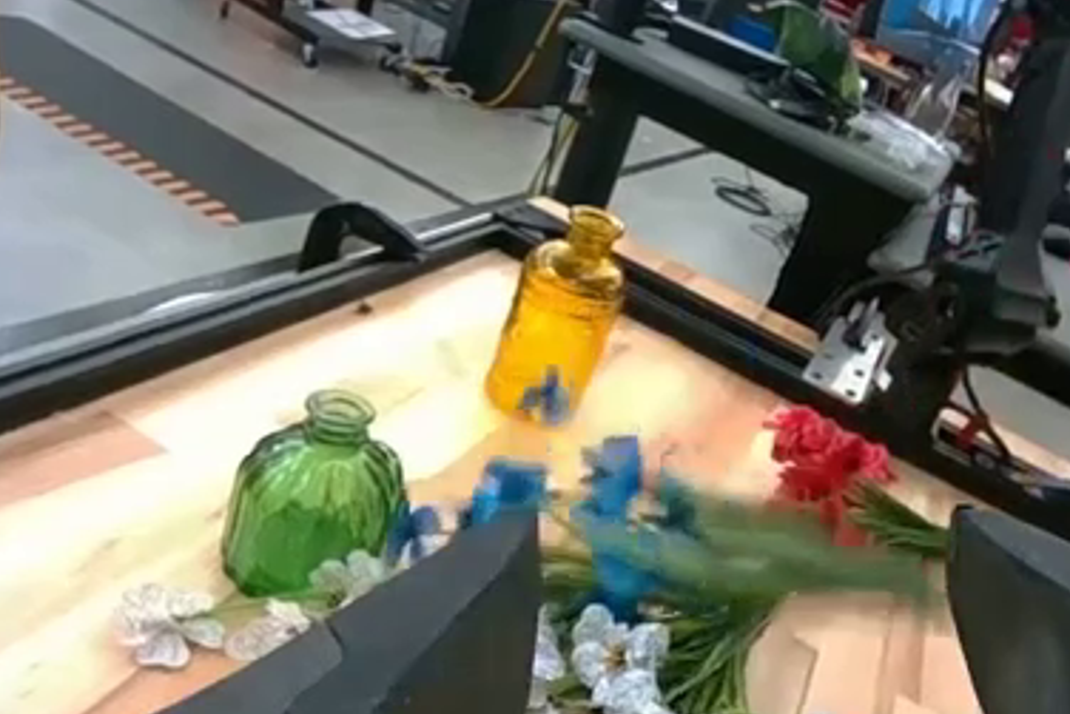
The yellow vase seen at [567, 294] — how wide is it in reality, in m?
0.059 metres.

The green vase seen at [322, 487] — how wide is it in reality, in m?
0.072 metres.

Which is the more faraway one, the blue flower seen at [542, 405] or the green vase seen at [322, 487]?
The blue flower.

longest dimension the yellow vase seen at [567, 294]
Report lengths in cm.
12.8 centimetres.

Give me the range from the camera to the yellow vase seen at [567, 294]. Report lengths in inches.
21.3 inches.

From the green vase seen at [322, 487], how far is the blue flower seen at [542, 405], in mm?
210 millimetres.

